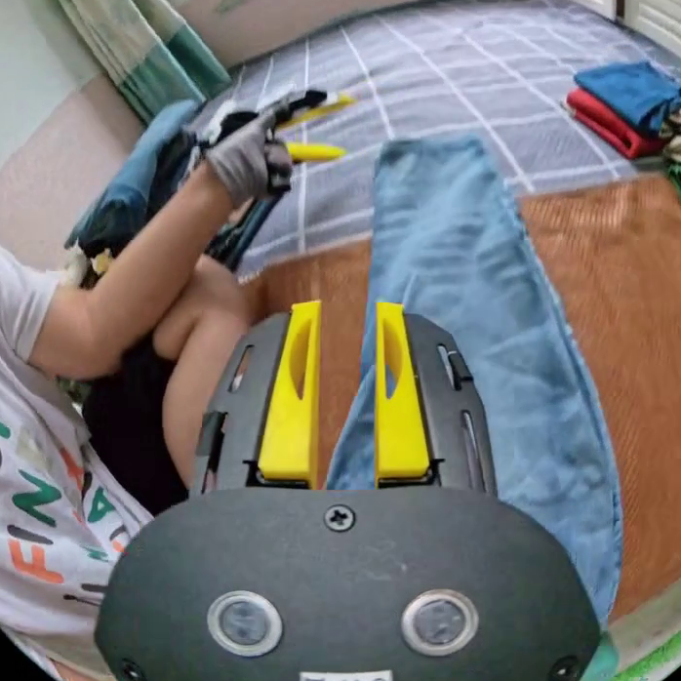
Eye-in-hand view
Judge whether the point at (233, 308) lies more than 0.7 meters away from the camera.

No

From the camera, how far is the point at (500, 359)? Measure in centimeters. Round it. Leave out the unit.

26

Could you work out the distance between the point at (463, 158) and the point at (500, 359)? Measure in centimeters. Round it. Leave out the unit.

32

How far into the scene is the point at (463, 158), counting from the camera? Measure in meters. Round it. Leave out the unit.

0.34

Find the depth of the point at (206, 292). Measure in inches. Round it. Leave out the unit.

12

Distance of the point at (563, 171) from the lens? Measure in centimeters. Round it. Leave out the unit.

28

